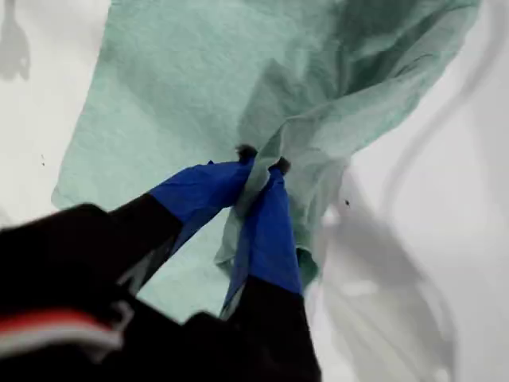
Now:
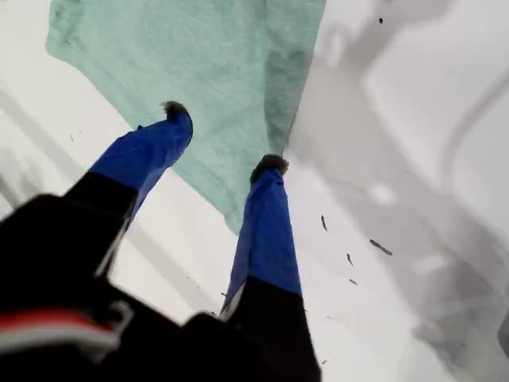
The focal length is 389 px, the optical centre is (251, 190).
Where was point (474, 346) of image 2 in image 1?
out of view
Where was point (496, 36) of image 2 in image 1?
[433, 247]
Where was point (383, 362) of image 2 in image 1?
out of view
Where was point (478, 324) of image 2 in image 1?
out of view
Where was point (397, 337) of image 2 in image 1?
out of view
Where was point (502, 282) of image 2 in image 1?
out of view
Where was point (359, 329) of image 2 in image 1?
out of view
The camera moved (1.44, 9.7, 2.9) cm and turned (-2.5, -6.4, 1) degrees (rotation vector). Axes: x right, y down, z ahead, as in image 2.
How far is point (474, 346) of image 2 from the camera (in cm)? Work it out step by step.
Same point in image 1: out of view, so can't triangulate
Estimated depth: about 24.1 cm
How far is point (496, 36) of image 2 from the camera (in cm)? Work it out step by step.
Same point in image 1: (433, 247)
Lens distortion: small
With the camera's turn undone = (433, 247) rotated by (2.5, 6.4, -1) degrees = (489, 229)
Disparity in y = 229 - 36 = 193 px
Pixels from centre = 229 - 190 = 39 px
Depth = (focal length * move down - pixels from centre * move ahead) / disparity = (389 * 9.7 - 39 * 2.9) / 193 = (3773.3 - 113.1) / 193 = 3660.2 / 193 = 19.0 cm
